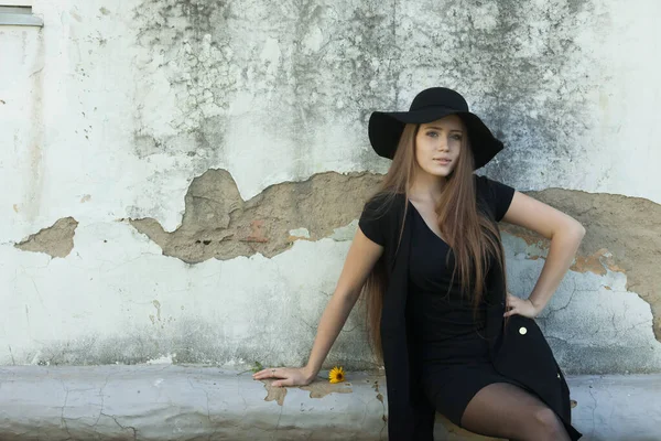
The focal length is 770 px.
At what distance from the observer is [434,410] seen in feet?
10.8

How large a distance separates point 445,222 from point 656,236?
3.89ft

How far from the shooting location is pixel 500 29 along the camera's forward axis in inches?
143

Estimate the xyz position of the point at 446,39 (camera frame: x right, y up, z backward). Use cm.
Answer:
(55, 86, -364)

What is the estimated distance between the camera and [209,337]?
371cm

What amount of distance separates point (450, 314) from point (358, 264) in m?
0.44

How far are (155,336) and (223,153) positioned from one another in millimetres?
935

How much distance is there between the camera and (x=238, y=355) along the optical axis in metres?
3.72

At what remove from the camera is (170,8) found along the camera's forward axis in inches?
142

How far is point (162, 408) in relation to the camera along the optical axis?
343cm

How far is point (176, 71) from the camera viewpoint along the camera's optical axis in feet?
11.9

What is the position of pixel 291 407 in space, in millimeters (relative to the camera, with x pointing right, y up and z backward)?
(-174, -833, -3426)

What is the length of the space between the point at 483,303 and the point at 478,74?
44.4 inches

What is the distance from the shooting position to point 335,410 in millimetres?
3430

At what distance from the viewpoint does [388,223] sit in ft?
10.5

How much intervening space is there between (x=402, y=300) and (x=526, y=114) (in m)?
1.17

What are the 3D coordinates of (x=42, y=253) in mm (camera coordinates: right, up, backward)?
(-1367, -154, -3645)

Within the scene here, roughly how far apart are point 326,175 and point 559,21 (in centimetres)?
132
